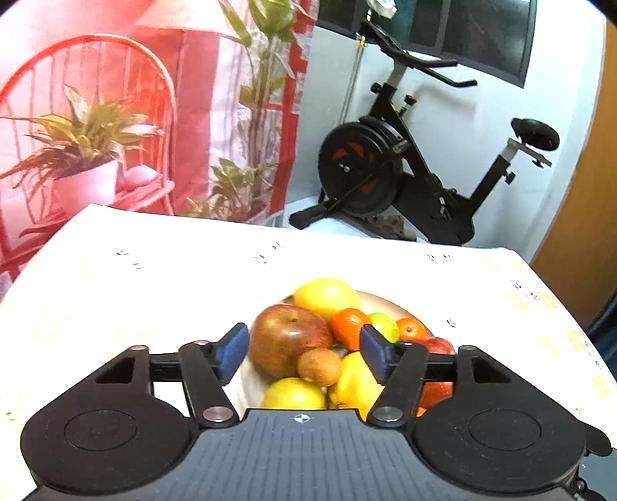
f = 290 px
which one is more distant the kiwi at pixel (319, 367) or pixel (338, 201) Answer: Pixel (338, 201).
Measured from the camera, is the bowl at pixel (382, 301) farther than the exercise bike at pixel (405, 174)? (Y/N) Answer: N.
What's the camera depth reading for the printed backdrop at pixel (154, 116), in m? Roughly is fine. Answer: 0.48 m.
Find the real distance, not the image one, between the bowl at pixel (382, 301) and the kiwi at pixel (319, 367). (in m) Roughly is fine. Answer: 0.14 m.
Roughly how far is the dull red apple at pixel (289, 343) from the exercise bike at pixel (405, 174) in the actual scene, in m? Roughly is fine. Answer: 1.19 m.
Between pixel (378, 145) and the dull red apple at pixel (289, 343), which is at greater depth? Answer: Pixel (378, 145).
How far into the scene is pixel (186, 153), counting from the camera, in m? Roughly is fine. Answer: 0.61 m.
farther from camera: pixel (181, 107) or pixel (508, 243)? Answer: Pixel (508, 243).
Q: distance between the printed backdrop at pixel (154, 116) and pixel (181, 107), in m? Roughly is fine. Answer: 0.07 m.
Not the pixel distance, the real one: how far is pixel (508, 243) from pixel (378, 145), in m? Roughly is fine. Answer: 0.81 m.
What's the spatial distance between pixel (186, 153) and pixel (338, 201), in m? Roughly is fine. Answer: 0.97 m.
